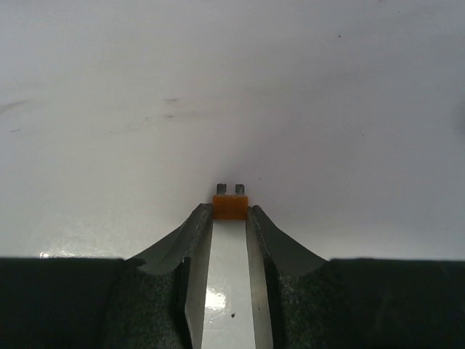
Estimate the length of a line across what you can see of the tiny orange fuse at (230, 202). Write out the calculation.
Real size ≈ 1.8 cm
Opposite edges: (212, 202), (248, 202)
Apparent size = 248 - 212 = 36 px
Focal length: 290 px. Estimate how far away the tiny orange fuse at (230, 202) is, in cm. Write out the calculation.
Depth = focal length * real size / apparent size = 290 * 1.8 / 36 = 14.5 cm
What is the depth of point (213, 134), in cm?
14.2
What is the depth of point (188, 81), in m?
0.137
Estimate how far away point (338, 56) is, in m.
0.136
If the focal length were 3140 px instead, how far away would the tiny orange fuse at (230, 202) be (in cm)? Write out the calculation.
Depth = focal length * real size / apparent size = 3140 * 1.8 / 36 = 157.0 cm
